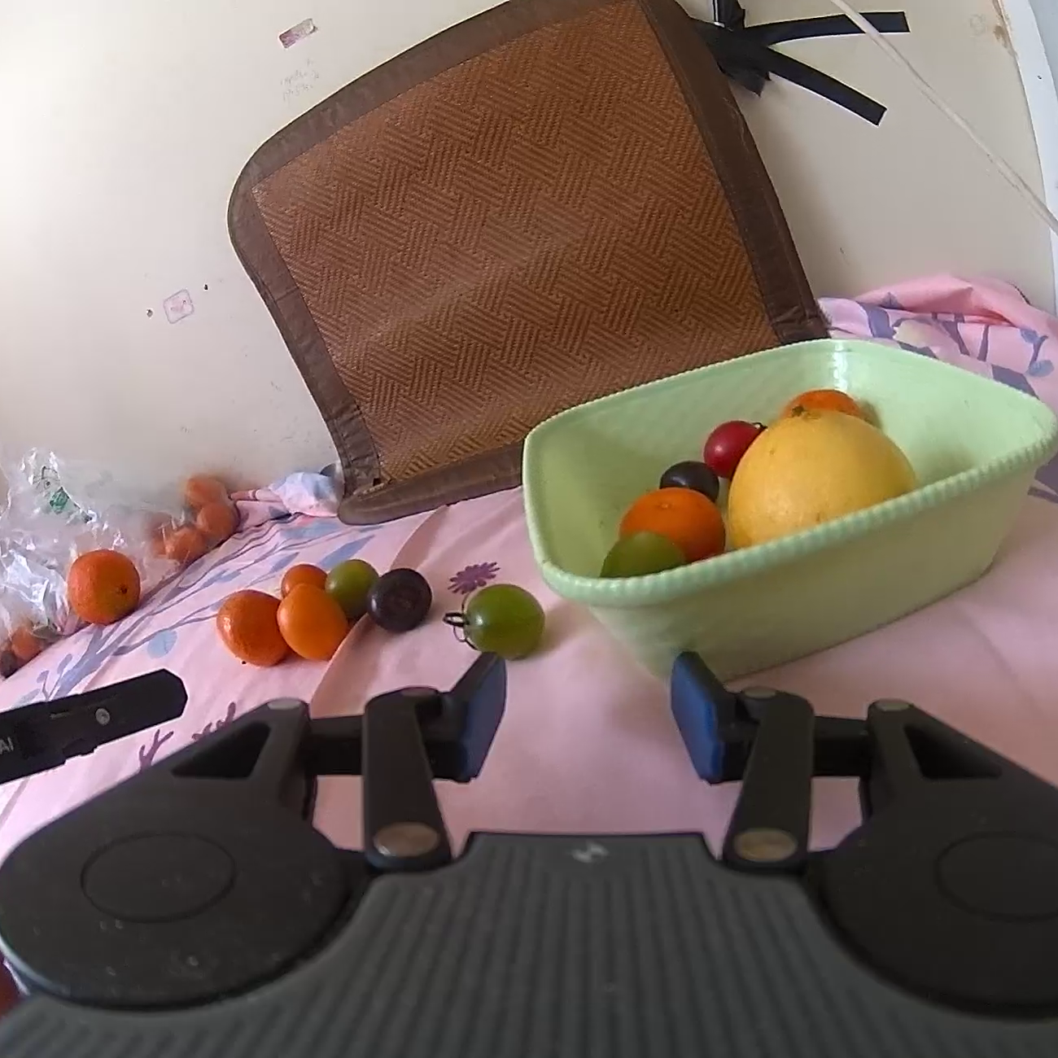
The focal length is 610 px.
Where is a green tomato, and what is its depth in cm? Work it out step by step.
Position in the image: (506, 619)
Opposite edges: (463, 621), (544, 621)
Span in the image = 544 - 463 = 81 px
Real span ≈ 2.9 cm
Distance from the camera = focal length · real span / span in the image = 610 · 2.9 / 81 = 21.8 cm
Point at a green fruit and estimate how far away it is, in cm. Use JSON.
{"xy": [643, 555], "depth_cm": 19.1}
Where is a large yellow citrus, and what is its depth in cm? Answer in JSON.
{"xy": [819, 475], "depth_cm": 16.4}
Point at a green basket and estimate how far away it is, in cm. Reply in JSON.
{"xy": [810, 595], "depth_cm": 15.2}
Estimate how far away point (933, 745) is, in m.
0.073
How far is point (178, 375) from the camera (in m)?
0.474
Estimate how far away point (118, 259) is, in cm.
41.5
